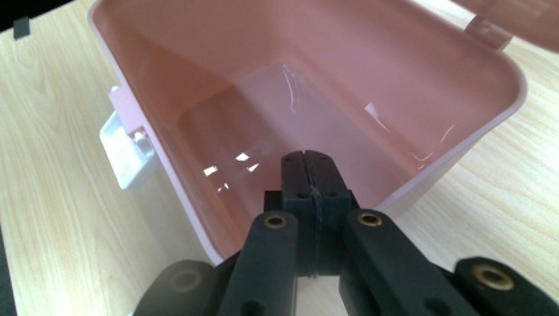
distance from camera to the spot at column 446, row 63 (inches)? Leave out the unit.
7.1
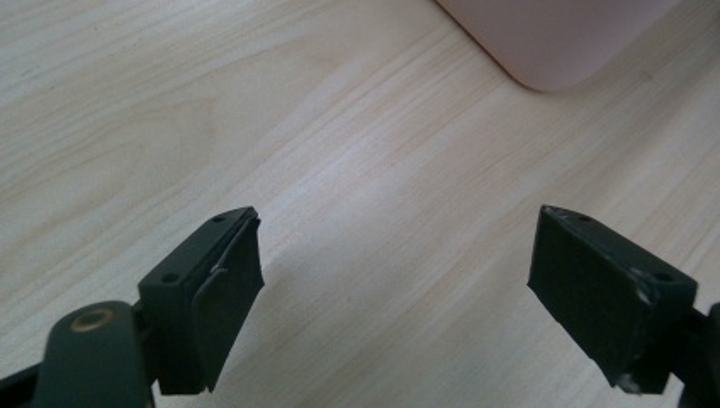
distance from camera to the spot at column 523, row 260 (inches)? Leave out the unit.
5.6
